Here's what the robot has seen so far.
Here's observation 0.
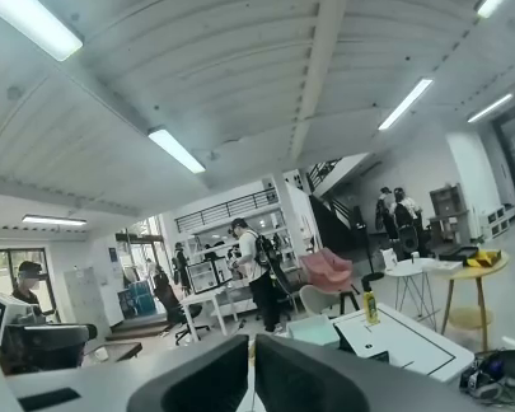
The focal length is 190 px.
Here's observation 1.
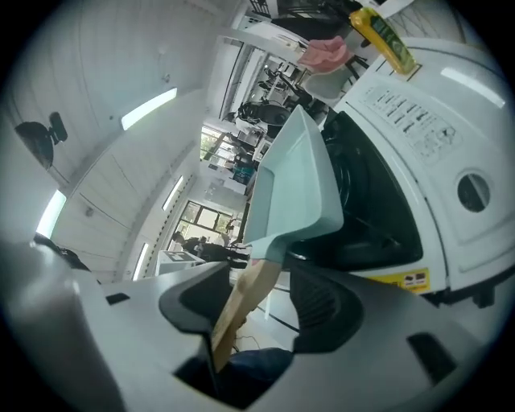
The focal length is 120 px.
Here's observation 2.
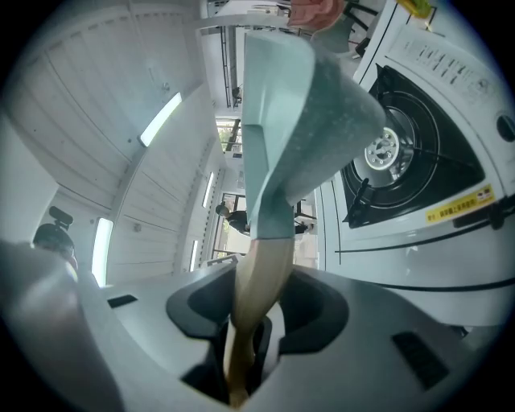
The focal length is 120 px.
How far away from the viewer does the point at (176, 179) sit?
Approximately 2.46 m
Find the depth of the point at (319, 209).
Approximately 0.45 m
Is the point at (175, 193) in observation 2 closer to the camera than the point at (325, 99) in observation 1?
Nope
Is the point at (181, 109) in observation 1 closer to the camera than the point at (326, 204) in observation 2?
Nope
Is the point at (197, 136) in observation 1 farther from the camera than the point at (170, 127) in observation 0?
Yep
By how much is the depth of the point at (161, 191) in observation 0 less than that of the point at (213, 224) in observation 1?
1.28 m
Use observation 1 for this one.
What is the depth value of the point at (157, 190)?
Approximately 2.65 m
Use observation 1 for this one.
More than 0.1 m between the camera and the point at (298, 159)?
Yep
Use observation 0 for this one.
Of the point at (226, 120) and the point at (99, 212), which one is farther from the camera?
The point at (99, 212)
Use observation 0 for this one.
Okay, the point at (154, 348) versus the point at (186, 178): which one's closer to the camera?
The point at (154, 348)
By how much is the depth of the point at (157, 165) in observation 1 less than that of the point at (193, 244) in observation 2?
0.54 m
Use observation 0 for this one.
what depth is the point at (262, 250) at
Approximately 2.39 m
